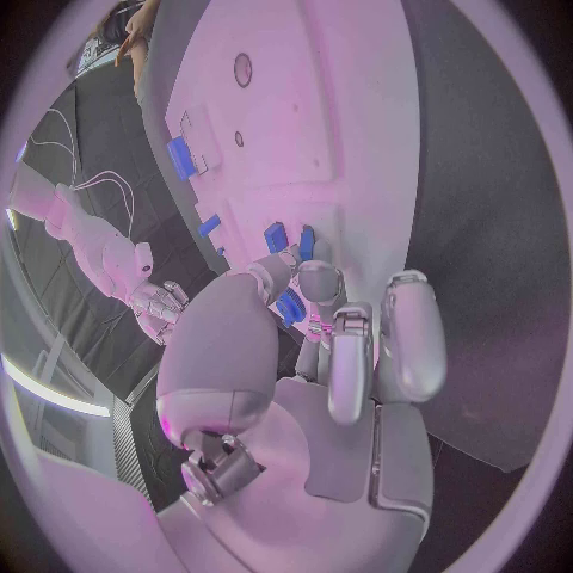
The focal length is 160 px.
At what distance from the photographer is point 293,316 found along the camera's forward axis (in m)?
0.241

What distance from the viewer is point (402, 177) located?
6.8 cm

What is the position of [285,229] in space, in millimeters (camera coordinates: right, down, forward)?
(-3, -46, 155)

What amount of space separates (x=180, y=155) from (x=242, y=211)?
0.150 metres

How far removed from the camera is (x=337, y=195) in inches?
4.06

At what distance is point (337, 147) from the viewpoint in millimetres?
83

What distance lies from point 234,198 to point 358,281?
178mm

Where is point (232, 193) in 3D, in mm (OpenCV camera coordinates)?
(-77, -102, 197)

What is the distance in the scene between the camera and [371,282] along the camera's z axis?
4.90 inches

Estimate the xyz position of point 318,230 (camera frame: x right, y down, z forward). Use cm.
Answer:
(2.4, -3.7, 12.7)

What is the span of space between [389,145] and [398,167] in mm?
11

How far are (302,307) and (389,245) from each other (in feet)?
0.488

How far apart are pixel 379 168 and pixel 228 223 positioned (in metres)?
0.223

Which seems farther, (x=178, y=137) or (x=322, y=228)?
(x=178, y=137)

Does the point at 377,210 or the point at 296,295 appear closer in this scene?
the point at 377,210

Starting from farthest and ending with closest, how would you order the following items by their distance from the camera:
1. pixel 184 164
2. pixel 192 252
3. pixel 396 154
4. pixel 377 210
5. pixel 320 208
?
pixel 192 252 → pixel 184 164 → pixel 320 208 → pixel 377 210 → pixel 396 154

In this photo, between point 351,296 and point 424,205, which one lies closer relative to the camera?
point 424,205

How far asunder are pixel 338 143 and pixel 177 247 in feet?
4.177

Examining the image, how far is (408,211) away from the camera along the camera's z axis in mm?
76

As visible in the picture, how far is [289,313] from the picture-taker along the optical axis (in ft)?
0.785

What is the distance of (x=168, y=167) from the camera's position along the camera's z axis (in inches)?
14.15

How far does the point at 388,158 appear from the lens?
67 mm

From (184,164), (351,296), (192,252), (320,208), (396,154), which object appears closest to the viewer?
(396,154)
